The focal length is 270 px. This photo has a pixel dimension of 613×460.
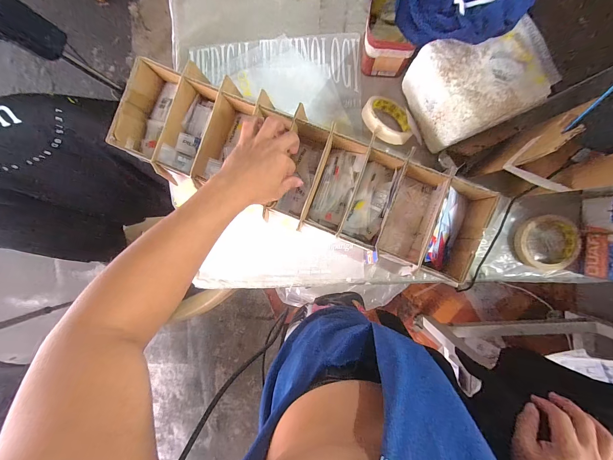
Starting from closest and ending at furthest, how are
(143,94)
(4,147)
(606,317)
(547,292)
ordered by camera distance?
(143,94)
(4,147)
(606,317)
(547,292)

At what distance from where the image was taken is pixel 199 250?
1.019 feet

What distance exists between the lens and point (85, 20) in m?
1.51

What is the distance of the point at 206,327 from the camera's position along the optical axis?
4.429 feet

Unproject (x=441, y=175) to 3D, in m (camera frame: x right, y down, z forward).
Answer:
(0.210, -0.085, 0.424)

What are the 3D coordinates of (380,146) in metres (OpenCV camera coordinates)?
(0.138, -0.156, 0.508)

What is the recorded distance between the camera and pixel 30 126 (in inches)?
20.56

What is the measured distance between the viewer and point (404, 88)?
18.82 inches

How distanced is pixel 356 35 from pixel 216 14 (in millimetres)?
273

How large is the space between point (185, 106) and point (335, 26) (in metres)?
0.31

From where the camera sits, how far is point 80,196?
2.246ft

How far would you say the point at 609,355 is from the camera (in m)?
1.02

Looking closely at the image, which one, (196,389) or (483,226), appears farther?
(196,389)

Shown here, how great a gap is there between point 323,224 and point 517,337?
1.17 m

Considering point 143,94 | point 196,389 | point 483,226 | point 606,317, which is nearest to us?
point 483,226

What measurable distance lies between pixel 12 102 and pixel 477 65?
30.56 inches

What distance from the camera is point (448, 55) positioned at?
0.38m

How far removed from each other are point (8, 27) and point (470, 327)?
1.65 meters

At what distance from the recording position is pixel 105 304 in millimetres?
245

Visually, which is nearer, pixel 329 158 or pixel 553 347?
pixel 329 158

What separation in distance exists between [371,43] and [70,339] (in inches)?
20.50

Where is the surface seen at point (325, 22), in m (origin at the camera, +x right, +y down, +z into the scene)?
(0.035, -0.386, 0.507)

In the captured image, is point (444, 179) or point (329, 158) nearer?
point (444, 179)
